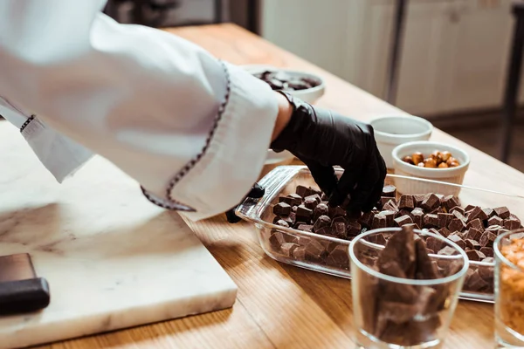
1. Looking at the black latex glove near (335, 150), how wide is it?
8.0 centimetres
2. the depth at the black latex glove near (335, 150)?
106.2 centimetres
